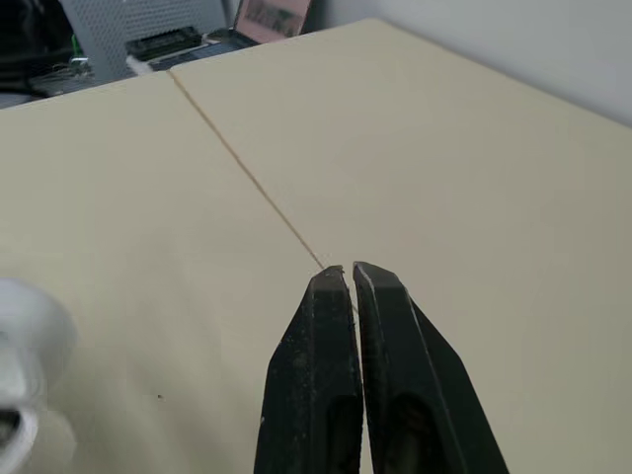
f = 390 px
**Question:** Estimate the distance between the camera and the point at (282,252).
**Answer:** Depth: 12.6 in.

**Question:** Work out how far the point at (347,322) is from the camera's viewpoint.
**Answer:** Roughly 2.8 in from the viewpoint.

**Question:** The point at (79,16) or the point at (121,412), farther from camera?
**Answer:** The more distant is the point at (79,16).

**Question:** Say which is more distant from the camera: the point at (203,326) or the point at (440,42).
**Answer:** I think the point at (440,42).

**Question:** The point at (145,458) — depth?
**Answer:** Around 8.4 in.

